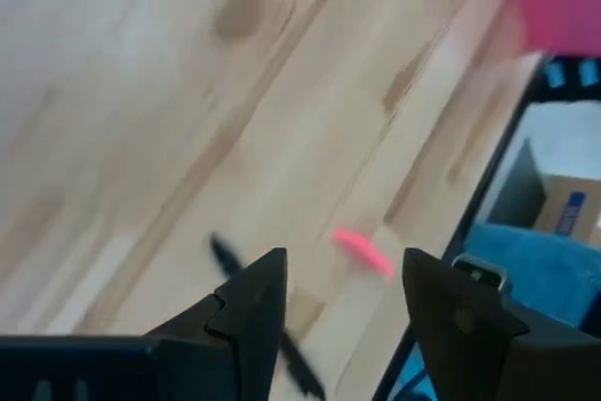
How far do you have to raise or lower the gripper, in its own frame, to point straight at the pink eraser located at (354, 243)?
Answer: down: 4.7 centimeters
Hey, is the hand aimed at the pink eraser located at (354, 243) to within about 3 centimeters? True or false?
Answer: false
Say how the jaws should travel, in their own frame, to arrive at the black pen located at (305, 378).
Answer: left: 1.9 centimeters, down: 13.4 centimeters and forward: 8.7 centimeters
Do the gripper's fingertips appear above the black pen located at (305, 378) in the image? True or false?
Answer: true
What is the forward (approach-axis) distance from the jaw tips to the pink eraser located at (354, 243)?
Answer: 11.3 centimeters
